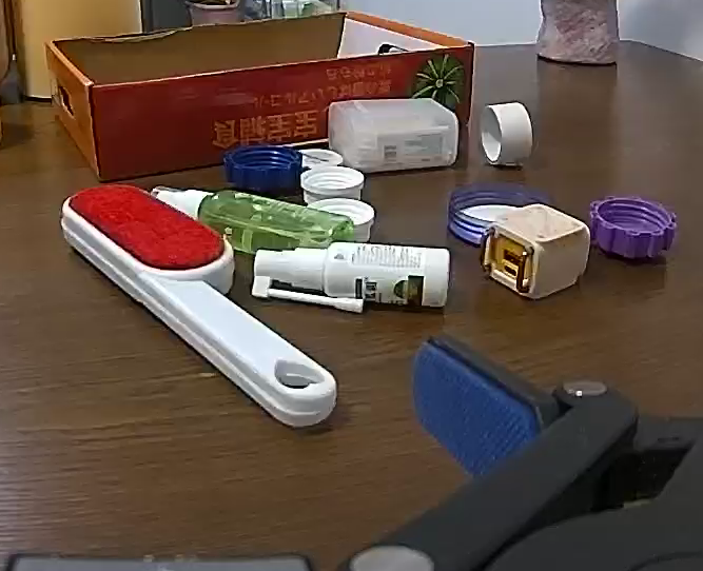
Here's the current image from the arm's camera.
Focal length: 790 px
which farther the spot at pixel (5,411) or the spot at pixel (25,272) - The spot at pixel (25,272).
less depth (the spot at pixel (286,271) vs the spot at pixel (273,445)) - The spot at pixel (273,445).
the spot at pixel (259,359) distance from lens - 31.5 cm.
